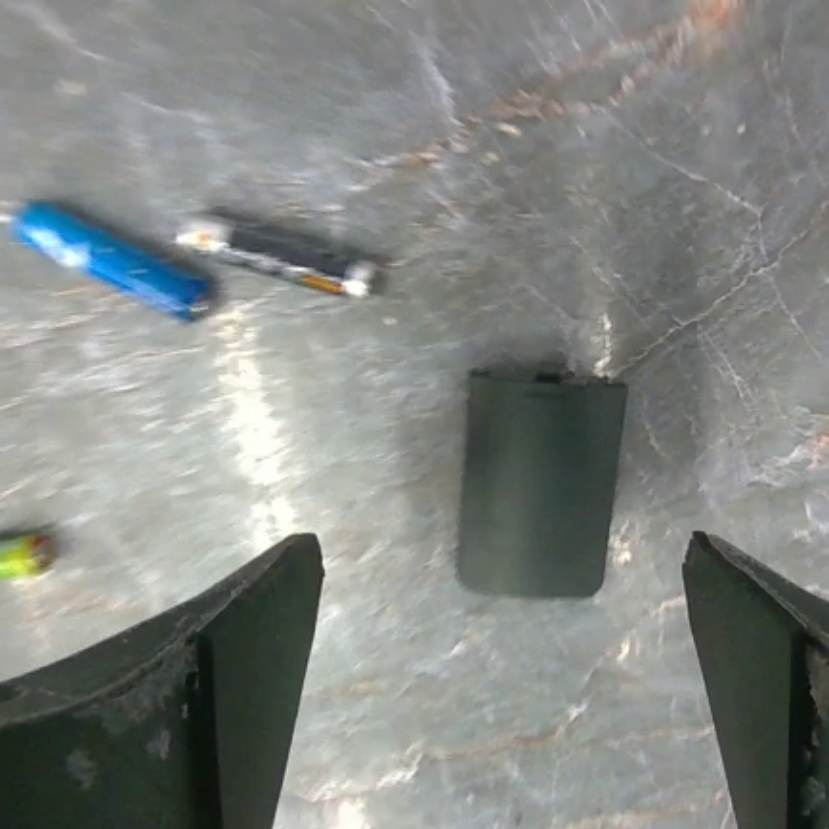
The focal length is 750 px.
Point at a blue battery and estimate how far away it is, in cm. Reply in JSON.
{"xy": [75, 243], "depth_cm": 16.4}
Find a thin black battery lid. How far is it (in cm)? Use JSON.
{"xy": [541, 463], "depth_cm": 18.3}
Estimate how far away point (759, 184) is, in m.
0.169
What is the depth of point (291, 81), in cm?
16.4
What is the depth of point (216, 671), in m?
0.096
